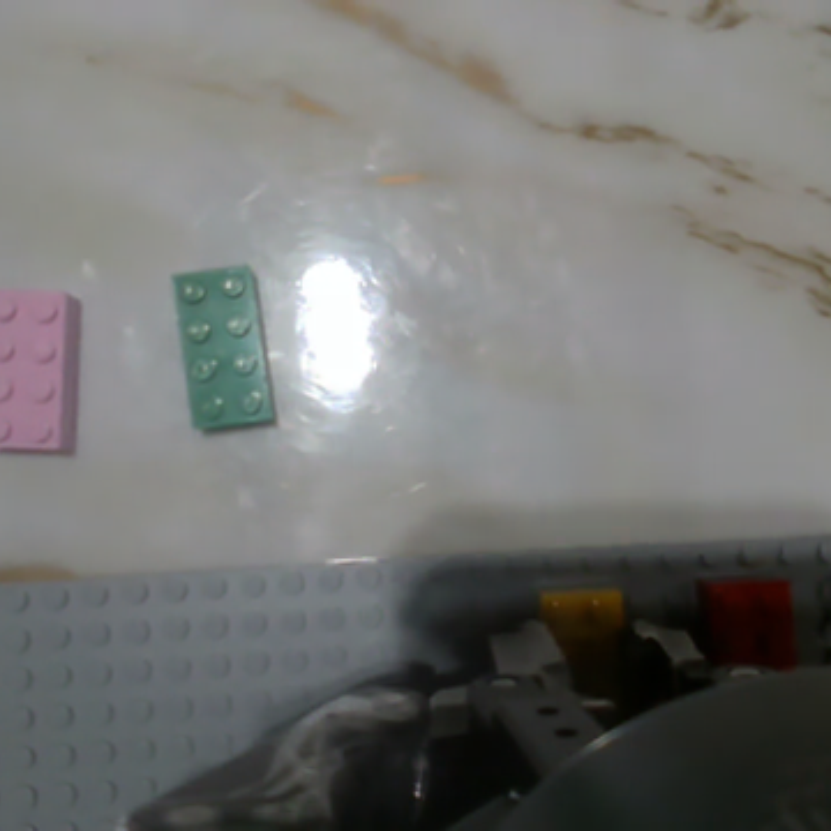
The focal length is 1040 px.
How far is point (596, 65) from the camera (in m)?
0.224
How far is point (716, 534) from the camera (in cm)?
22.0
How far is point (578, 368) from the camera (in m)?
0.221
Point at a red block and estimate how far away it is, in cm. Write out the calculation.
Position in the image: (746, 635)
Edges: (702, 624), (792, 624)
Size in the image = 792 - 702 = 90 px
Physical size ≈ 1.8 cm
Distance from the camera = focal length * physical size / size in the image = 1040 * 1.8 / 90 = 20.8 cm
